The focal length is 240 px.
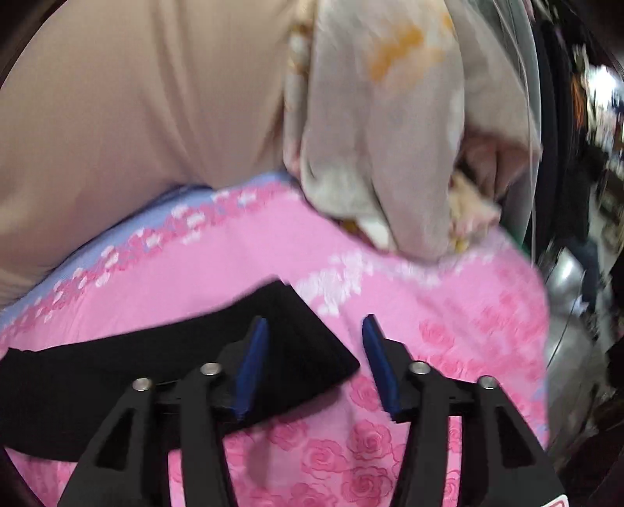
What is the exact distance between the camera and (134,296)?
0.860 ft

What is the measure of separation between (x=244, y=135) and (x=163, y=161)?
0.565ft

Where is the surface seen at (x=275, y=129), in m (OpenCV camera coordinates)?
(-0.075, -0.264, 0.422)

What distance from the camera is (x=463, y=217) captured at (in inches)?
12.48

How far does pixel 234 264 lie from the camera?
0.291 metres

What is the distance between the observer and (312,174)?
384 millimetres

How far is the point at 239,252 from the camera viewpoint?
1.021ft

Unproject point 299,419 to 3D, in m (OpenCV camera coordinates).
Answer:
(-0.009, 0.111, 0.146)

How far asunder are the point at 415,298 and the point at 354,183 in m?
0.213

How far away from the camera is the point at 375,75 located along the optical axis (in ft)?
0.782

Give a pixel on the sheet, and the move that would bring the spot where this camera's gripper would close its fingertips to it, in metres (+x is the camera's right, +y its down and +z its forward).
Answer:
[449,332], offset (0.119, 0.025, 0.054)

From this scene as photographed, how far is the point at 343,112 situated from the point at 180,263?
0.321 meters

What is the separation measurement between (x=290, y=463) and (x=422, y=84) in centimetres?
38.4

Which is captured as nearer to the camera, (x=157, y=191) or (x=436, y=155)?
(x=436, y=155)

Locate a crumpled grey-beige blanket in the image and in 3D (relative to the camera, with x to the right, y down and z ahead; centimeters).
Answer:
(390,137), at (10.2, -16.5, 27.5)

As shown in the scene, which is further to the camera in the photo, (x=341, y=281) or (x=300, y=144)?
(x=300, y=144)

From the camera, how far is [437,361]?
0.162 metres

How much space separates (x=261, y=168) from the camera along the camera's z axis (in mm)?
469
